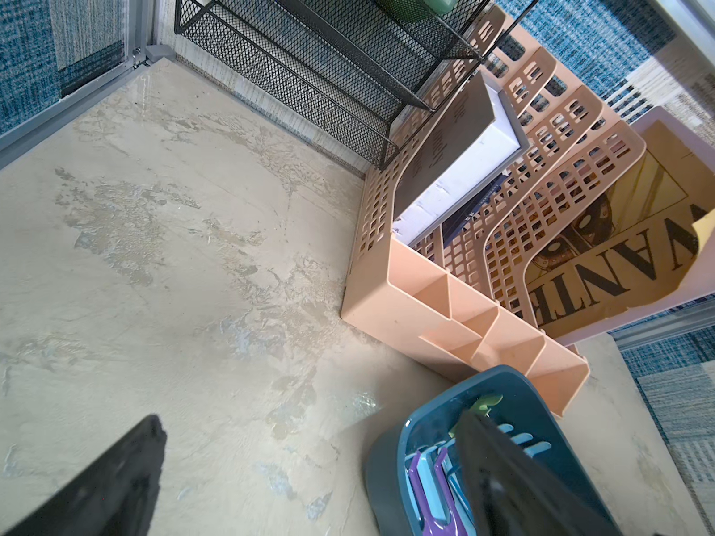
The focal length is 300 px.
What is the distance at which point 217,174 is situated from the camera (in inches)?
14.95

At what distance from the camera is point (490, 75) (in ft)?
1.296

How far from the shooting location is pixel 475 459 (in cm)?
9.3

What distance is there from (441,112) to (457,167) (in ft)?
0.279

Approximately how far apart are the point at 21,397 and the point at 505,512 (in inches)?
11.26

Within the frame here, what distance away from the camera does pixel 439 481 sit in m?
0.325

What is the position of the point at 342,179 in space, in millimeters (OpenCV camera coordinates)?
(-30, -149, 535)

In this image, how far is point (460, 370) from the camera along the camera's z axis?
40.7cm

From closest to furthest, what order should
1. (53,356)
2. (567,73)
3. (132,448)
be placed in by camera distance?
(132,448), (53,356), (567,73)

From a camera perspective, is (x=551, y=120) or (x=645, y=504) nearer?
(x=551, y=120)

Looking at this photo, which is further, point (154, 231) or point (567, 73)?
point (567, 73)

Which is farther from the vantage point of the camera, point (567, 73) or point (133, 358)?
point (567, 73)

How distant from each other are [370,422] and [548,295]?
0.325m

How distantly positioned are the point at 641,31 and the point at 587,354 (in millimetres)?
550

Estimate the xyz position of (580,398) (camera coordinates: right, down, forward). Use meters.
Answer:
(0.386, 0.214, 0.594)

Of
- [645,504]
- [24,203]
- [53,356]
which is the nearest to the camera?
[53,356]

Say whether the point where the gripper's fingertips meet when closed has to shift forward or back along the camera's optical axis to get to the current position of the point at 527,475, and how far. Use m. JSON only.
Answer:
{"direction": "back", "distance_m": 0.020}

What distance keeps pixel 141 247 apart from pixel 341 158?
0.374m

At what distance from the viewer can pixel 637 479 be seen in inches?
22.02

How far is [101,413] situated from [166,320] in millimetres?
80

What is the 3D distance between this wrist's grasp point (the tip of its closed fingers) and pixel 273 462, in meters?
0.197

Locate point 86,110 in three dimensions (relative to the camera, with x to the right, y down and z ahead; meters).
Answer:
(-0.324, -0.177, 0.313)

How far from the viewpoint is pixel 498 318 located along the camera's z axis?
15.75 inches

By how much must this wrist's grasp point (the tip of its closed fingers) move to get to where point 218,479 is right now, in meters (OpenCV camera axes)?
(-0.094, 0.104, 0.126)

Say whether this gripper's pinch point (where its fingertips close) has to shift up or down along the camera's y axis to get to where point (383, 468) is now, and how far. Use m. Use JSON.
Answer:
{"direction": "down", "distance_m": 0.109}

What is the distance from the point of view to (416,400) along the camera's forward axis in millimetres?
376

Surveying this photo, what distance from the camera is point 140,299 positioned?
9.90 inches
